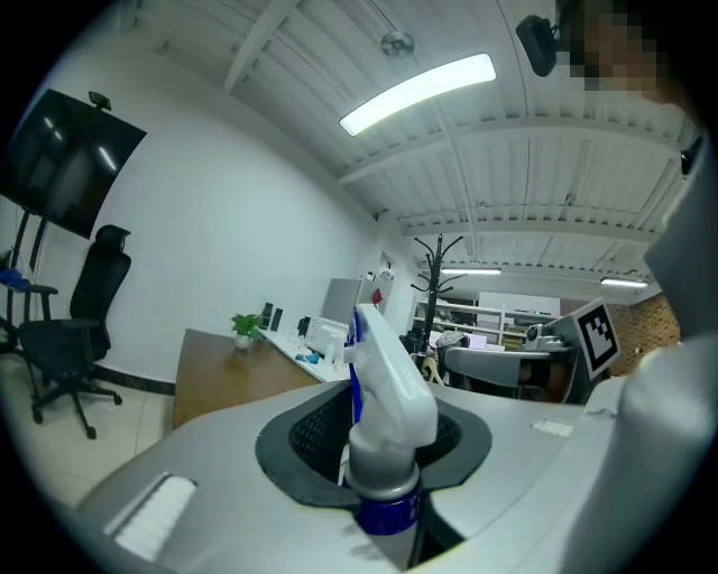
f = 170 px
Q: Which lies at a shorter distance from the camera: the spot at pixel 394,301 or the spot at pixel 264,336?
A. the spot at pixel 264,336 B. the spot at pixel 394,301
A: A
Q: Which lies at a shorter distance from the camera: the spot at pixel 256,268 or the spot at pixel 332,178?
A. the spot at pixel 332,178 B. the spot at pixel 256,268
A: B
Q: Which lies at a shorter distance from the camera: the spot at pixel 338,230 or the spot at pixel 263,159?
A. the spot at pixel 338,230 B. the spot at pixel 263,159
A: B
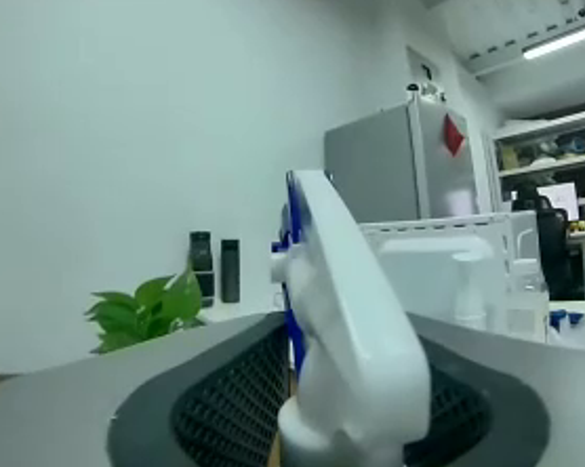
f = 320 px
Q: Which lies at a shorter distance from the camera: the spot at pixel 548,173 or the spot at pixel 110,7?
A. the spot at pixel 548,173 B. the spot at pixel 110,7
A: B
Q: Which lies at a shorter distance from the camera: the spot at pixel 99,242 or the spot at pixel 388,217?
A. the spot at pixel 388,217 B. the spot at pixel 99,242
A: B
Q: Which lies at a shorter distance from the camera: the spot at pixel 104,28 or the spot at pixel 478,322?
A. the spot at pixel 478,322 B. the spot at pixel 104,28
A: A
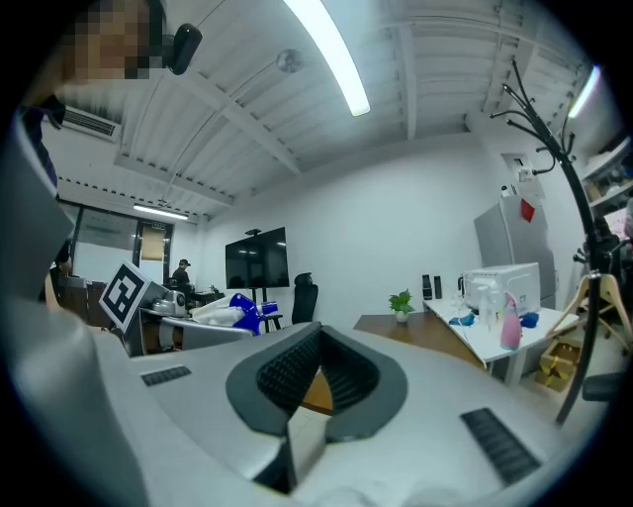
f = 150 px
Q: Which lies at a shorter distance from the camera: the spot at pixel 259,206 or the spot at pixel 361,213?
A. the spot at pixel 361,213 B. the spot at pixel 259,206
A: A
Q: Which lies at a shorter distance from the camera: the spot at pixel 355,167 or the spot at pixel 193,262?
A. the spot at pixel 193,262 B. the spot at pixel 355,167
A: B
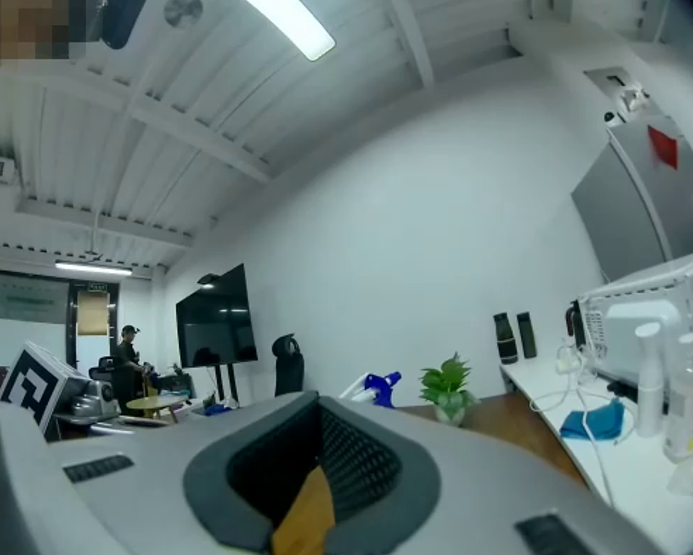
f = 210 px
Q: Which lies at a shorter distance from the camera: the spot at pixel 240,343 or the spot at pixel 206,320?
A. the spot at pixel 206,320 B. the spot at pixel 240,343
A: B
